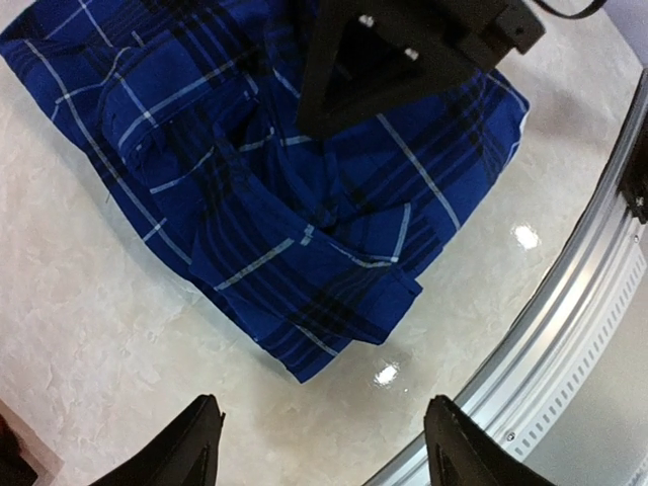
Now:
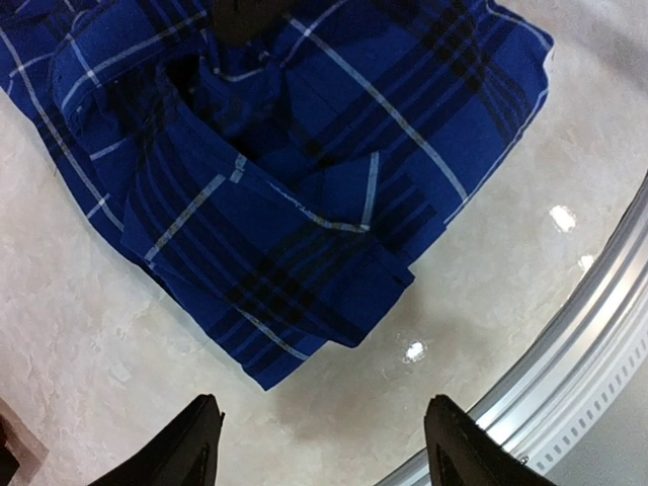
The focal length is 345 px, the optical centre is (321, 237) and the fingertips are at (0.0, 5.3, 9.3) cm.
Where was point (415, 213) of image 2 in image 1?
[427, 243]
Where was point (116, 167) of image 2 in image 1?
[176, 201]
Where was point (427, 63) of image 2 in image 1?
[451, 130]
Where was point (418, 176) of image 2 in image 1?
[432, 218]
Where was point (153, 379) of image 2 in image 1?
[182, 378]
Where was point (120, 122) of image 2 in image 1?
[179, 160]
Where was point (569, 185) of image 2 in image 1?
[530, 199]
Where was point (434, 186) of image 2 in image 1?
[441, 224]
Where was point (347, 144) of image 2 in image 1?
[385, 193]
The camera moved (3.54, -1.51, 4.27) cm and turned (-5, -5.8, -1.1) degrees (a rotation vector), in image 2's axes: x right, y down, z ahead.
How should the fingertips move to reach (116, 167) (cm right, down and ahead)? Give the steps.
Same point in image 1: (176, 201)
Lens distortion: too large to triangulate
Depth ≈ 15.2 cm
Right of the camera ≈ -10.4 cm
Down from the camera ≈ -3.6 cm
Offset = (right, down, depth) − fingertips = (-10.4, -3.6, 15.2) − (0.0, 5.3, 9.3) = (-10.4, -8.9, 5.9) cm
Between the fingers? no
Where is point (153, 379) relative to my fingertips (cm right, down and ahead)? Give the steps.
Same point in image 1: (182, 378)
Lens distortion: too large to triangulate
Depth ≈ 20.9 cm
Right of the camera ≈ -11.8 cm
Down from the camera ≈ 9.9 cm
Offset = (right, down, depth) − fingertips = (-11.8, 9.9, 20.9) − (0.0, 5.3, 9.3) = (-11.8, 4.6, 11.6) cm
Between the fingers? no
